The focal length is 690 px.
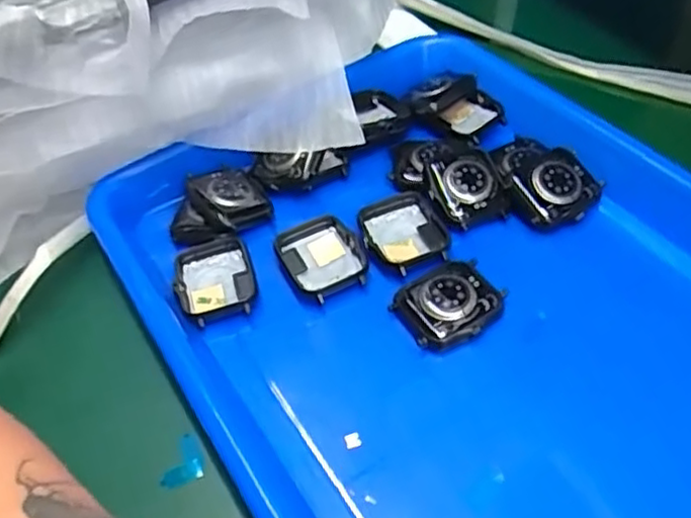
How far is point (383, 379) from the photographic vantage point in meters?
0.298

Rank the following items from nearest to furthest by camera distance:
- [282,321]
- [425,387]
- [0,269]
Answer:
[425,387]
[282,321]
[0,269]

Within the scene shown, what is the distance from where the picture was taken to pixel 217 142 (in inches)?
14.92

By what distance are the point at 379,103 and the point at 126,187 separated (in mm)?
155

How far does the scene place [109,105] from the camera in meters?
0.333

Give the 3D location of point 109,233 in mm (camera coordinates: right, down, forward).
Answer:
(-123, -13, 354)

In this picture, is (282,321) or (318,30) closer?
(282,321)

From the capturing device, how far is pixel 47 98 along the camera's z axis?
0.314 m

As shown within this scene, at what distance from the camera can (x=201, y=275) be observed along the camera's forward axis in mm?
342

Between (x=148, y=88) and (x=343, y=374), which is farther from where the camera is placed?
(x=148, y=88)

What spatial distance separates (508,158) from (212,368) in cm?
19.0

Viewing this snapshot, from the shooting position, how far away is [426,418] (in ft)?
0.940

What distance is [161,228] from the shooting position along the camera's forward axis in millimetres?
390

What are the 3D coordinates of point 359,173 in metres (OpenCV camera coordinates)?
(0.008, -0.048, 0.387)

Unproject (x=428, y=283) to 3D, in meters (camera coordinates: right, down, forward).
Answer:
(0.038, 0.011, 0.316)

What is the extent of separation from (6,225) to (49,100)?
8.2cm

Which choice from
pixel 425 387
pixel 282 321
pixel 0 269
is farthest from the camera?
pixel 0 269

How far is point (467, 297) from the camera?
1.014 feet

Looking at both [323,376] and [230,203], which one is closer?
[323,376]

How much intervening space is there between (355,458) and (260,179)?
0.541 feet

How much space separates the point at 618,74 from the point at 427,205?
17.6 centimetres

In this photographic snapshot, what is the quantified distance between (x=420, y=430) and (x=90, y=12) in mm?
238

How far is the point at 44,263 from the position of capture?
0.337m
